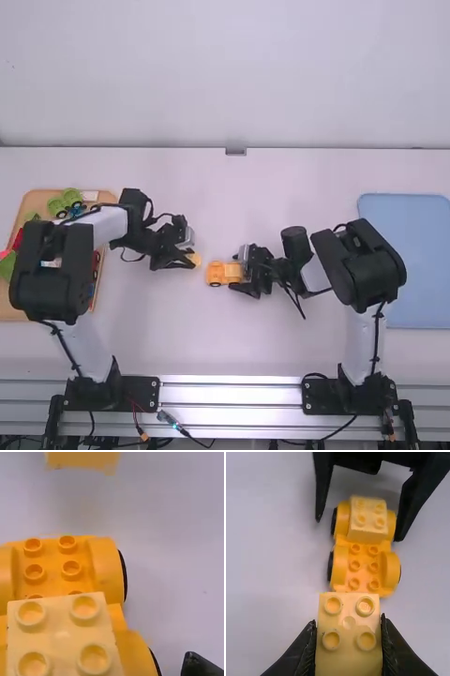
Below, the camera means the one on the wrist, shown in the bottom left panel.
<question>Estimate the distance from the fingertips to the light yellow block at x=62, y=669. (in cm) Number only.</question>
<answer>2.6</answer>
